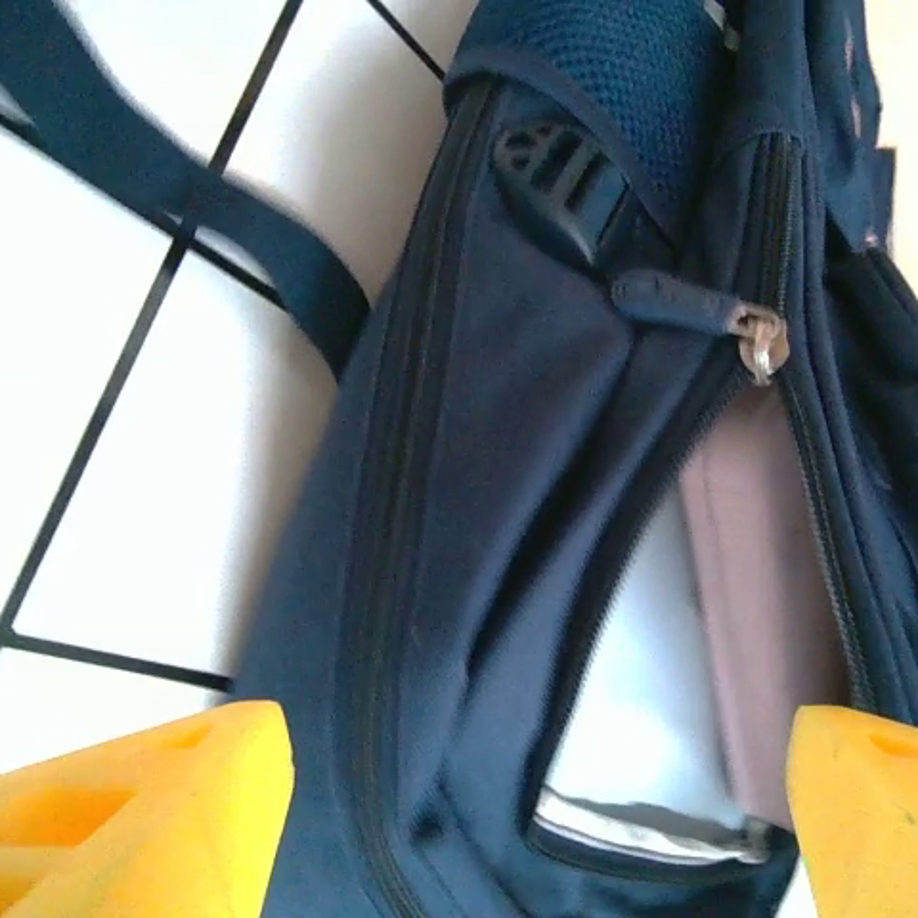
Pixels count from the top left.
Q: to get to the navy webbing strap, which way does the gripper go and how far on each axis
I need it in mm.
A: left: 108, up: 81, forward: 110
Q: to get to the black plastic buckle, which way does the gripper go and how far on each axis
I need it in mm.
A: right: 7, up: 49, forward: 123
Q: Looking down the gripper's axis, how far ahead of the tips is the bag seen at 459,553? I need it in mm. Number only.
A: 63
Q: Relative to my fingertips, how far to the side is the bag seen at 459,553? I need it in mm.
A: left: 16
